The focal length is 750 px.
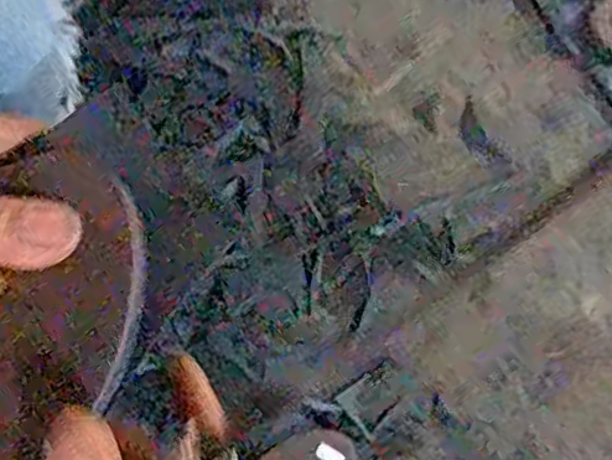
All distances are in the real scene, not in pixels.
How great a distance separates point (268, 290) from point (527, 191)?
0.30m

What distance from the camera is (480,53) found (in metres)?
0.85

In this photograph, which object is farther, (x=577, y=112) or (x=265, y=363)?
(x=577, y=112)

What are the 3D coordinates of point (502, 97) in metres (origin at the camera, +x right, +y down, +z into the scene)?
(0.200, -0.134, 0.837)

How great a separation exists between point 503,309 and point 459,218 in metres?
0.10

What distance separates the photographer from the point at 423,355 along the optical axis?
28.55 inches

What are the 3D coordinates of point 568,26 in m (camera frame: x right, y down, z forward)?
(0.274, -0.211, 0.878)

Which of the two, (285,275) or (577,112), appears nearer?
(285,275)

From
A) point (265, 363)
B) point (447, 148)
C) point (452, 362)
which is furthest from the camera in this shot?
point (447, 148)

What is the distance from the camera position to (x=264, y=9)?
80.1 centimetres

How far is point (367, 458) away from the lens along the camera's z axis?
65.8 centimetres

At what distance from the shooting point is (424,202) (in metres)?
0.78

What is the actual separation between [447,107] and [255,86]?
0.669ft

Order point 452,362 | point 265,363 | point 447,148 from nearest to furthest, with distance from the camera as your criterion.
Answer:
point 265,363, point 452,362, point 447,148

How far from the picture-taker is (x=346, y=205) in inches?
29.74

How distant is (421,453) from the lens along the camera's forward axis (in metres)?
0.68

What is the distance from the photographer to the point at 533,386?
736mm

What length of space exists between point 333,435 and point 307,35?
41.1cm

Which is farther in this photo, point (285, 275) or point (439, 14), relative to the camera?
point (439, 14)

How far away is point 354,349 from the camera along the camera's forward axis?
0.70m

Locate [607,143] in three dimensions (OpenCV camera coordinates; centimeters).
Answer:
(30.6, -8.5, 83.9)

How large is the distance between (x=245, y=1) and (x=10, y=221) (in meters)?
0.59

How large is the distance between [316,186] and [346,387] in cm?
19.9
